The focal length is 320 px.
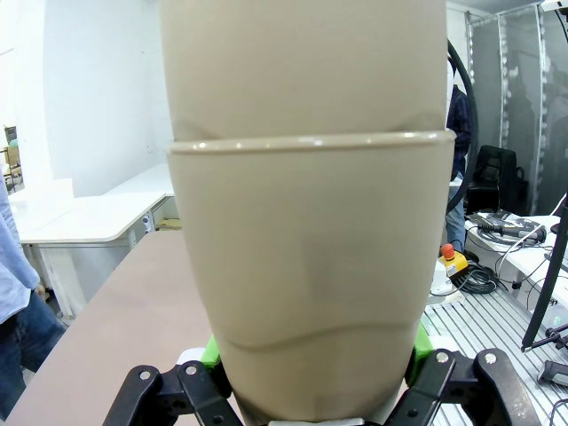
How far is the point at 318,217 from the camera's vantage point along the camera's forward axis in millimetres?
64

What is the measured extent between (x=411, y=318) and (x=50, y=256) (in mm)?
2384

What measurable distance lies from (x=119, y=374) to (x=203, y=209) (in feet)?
1.574

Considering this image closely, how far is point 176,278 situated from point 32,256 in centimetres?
233.9

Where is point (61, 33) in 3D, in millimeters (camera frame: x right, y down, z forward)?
(-1398, -1168, 1422)

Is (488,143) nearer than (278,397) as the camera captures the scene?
No

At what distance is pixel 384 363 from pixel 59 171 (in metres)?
2.101

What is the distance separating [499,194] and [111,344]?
272.5 cm

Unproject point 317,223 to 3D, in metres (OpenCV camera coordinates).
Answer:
(0.007, 0.001, 0.065)

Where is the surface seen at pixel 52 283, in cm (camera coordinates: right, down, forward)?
(-168.5, 46.6, 188.5)

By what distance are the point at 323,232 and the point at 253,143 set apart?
0.075ft

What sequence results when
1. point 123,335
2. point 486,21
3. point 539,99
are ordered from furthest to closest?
1. point 486,21
2. point 539,99
3. point 123,335

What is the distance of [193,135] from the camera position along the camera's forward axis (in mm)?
67

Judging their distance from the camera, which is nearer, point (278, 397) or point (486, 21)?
point (278, 397)

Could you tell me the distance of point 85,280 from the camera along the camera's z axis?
190.5cm

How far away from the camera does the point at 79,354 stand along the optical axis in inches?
17.39

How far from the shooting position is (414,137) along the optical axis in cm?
6.1

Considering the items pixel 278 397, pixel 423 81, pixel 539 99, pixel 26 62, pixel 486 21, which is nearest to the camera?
pixel 423 81

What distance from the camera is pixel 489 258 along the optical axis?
0.996m

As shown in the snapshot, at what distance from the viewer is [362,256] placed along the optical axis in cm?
6.8

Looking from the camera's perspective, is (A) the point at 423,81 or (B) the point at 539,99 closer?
(A) the point at 423,81

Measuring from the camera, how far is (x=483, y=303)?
2.514 feet

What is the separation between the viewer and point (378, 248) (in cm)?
6.8
